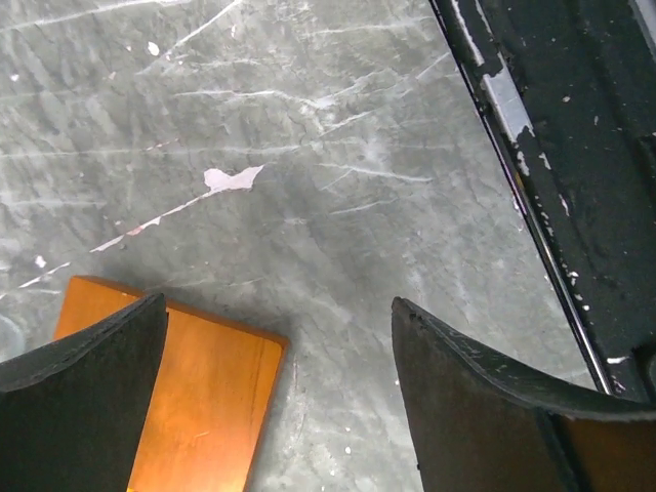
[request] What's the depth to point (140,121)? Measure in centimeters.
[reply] 23.5 cm
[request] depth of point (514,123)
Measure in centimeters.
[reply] 20.0 cm
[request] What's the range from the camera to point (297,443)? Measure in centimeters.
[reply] 22.9 cm
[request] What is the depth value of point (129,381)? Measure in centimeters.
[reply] 10.9 cm
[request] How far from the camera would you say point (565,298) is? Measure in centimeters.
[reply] 20.1 cm
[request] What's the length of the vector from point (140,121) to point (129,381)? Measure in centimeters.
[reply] 17.1 cm
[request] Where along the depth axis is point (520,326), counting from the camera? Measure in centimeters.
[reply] 20.6 cm
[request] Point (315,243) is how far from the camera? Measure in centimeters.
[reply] 22.1 cm
